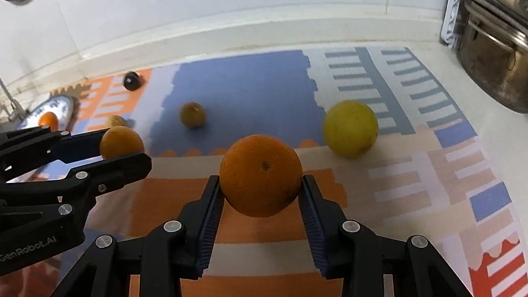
Does the width of the round dimpled orange exceed 0.07 metres? -> no
Which is closer to the camera if you compare the matte yellow lemon and the round dimpled orange? -> round dimpled orange
